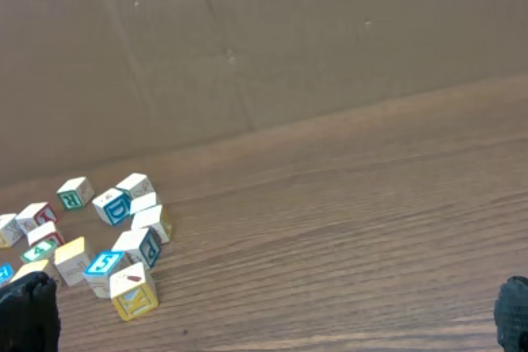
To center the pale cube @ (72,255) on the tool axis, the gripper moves 8.4 inches left and 8.5 inches down.
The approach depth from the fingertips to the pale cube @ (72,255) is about 10.7 inches.
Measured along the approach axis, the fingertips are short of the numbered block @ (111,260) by 9.7 inches.
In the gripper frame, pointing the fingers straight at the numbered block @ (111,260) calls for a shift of 6.4 inches left and 7.9 inches down.
